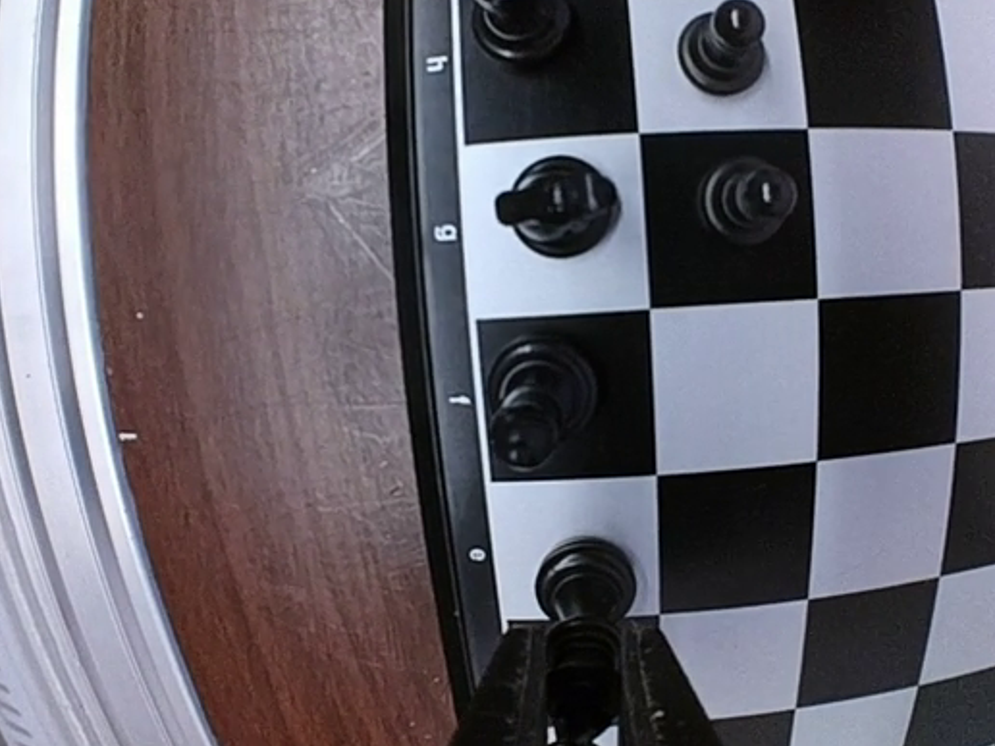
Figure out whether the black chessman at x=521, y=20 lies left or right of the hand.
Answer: Left for the black chessman at x=521, y=20.
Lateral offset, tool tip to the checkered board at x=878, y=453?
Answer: 59 mm right or so.
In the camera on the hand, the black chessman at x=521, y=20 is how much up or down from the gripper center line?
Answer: Moving 90 mm up aligns it.
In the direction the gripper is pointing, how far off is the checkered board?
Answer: Still 34 mm.
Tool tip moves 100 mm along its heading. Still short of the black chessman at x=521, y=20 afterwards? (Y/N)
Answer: N
